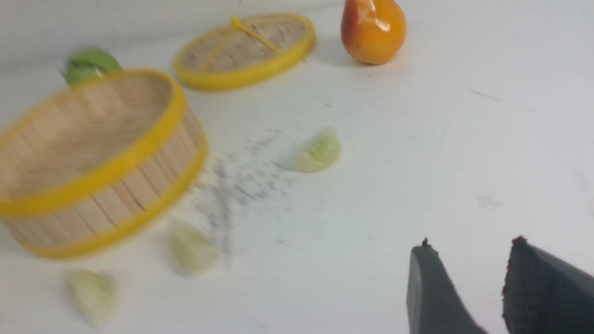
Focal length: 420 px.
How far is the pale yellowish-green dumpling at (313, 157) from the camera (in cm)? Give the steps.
Real span ≈ 4.7 cm
Edge pixels: (297, 170), (338, 138)
Span in the image = √((338 - 297)² + (170 - 138)²) = 52 px
Depth = focal length × real span / span in the image = 420 × 4.7 / 52 = 38.0 cm
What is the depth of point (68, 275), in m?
0.349
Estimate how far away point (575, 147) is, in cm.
32.8
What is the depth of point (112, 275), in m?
0.364
